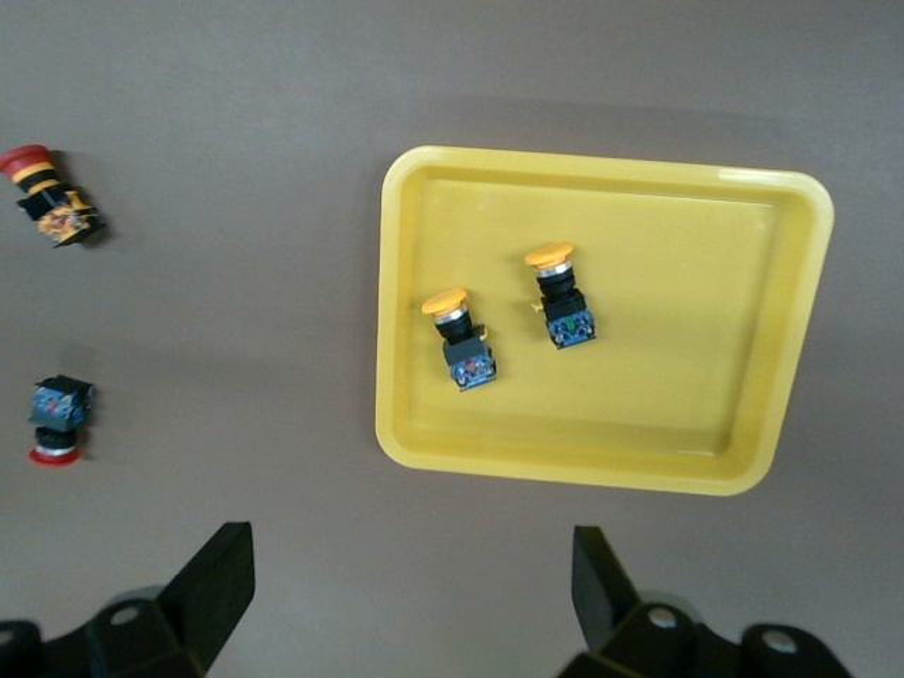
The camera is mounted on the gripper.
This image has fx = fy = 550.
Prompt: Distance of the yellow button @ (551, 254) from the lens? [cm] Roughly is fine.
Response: Around 41 centimetres.

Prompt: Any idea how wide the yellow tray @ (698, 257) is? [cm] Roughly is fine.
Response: Around 33 centimetres.

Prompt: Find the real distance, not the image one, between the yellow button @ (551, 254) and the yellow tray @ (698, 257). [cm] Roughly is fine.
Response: Around 13 centimetres.

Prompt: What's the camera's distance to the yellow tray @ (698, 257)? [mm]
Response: Around 436 millimetres.

